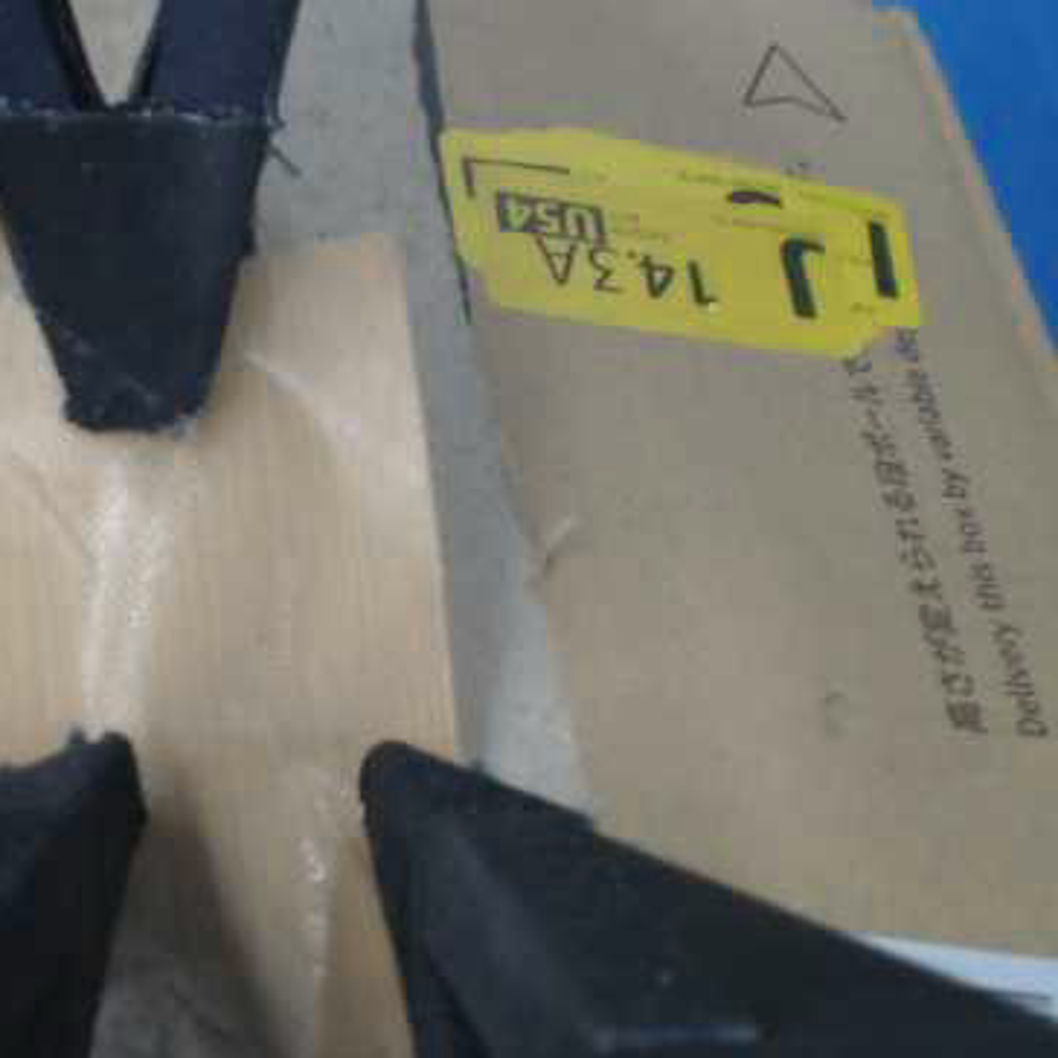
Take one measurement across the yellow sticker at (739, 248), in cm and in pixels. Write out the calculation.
Real size ≈ 6.1 cm
Edges: (450, 205), (913, 275)
Size in pixels = sqrt((913 - 450)^2 + (275 - 205)^2) = 468 px
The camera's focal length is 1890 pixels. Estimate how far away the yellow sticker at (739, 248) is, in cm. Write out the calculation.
Depth = focal length * real size / size in pixels = 1890 * 6.1 / 468 = 24.6 cm
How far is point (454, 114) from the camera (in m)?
0.24
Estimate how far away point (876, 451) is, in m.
0.22
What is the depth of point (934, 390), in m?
0.23
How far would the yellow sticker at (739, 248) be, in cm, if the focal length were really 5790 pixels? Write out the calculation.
Depth = focal length * real size / size in pixels = 5790 * 6.1 / 468 = 75.5 cm
